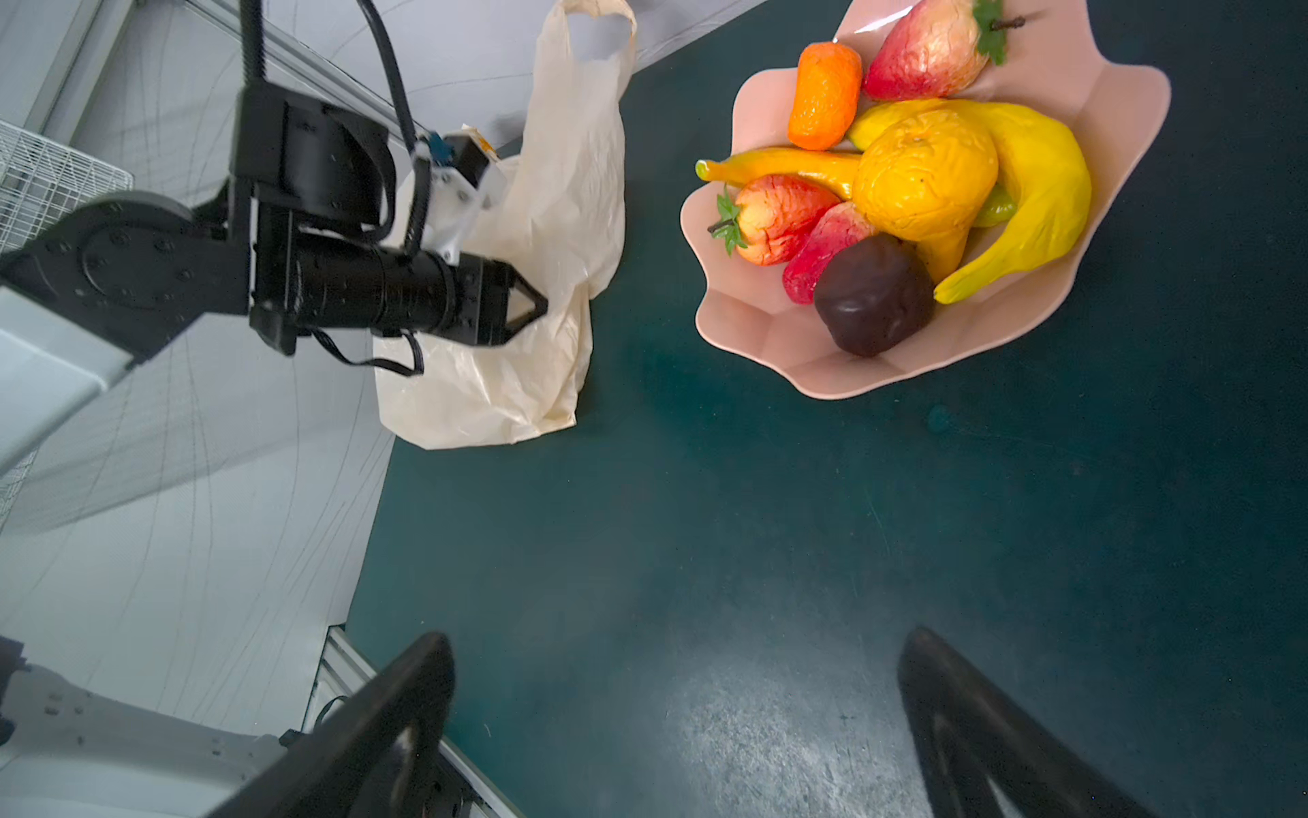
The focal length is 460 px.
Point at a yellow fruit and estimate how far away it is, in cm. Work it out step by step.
Location: (928, 168)
Edges: (862, 158), (979, 211)
Size in pixels = √((979 − 862)² + (211 − 158)²) = 128 px
Real size ≈ 6.3 cm
Depth = focal length × real size ÷ size in pixels = 460 × 6.3 ÷ 128 = 22.6 cm
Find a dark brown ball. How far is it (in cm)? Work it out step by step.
Location: (874, 302)
Edges: (846, 249), (901, 340)
Size in pixels = √((901 − 846)² + (340 − 249)²) = 106 px
Real size ≈ 5.6 cm
Depth = focal length × real size ÷ size in pixels = 460 × 5.6 ÷ 106 = 24.3 cm
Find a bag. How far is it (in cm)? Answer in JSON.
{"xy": [488, 396], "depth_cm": 41.5}
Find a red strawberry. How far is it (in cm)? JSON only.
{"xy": [842, 228], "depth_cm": 28.9}
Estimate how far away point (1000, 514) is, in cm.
24.1
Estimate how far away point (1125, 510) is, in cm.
21.4
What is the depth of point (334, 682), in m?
0.65
